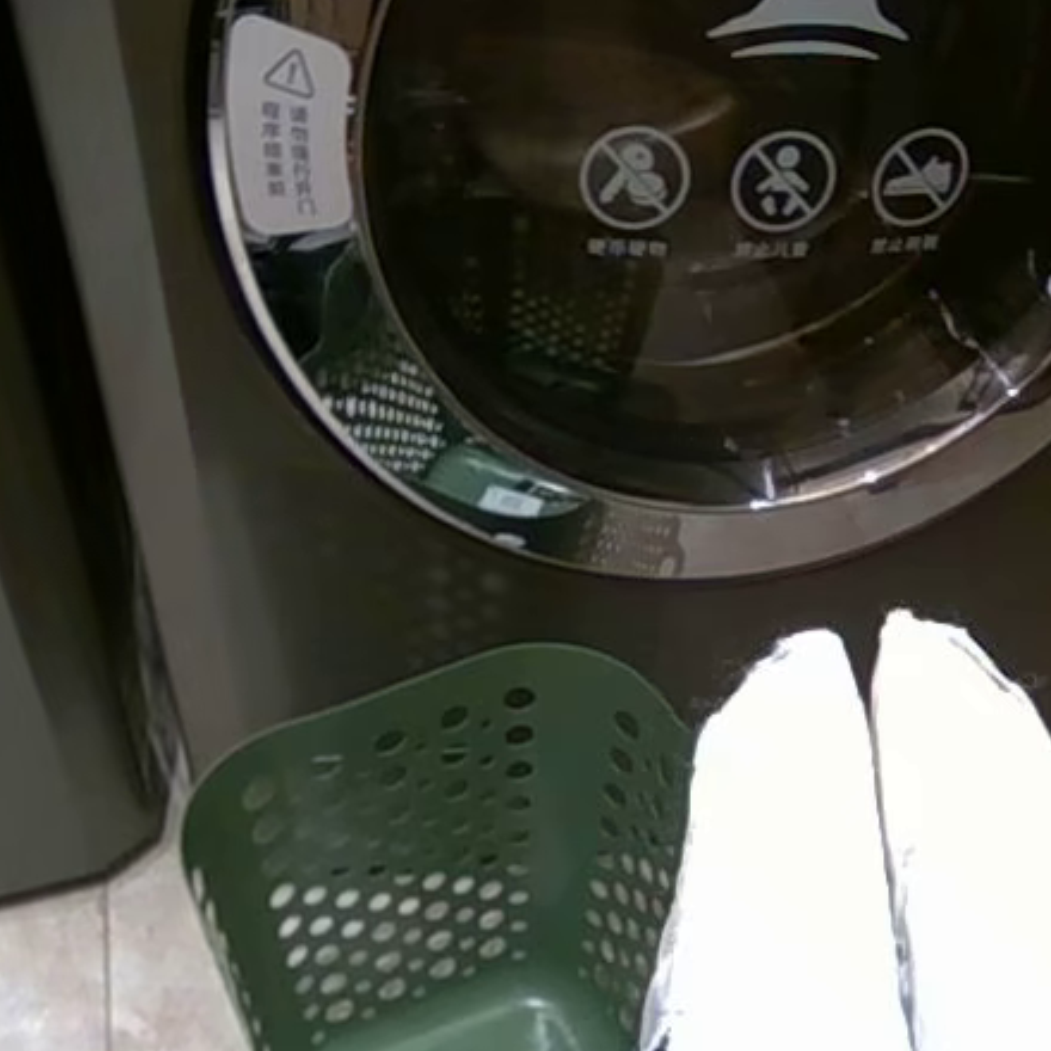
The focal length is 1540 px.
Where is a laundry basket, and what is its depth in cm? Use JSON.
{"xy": [428, 844], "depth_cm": 93.4}
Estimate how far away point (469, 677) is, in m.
0.856
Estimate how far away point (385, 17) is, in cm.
64.2
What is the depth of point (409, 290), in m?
0.739
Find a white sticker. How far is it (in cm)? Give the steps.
Position in the image: (290, 68)
Edges: (286, 24), (289, 234)
Apparent size = sqrt((289 - 286)^2 + (234 - 24)^2) = 210 px
Actual size: about 9.1 cm
Depth = focal length * actual size / apparent size = 1540 * 9.1 / 210 = 66.7 cm
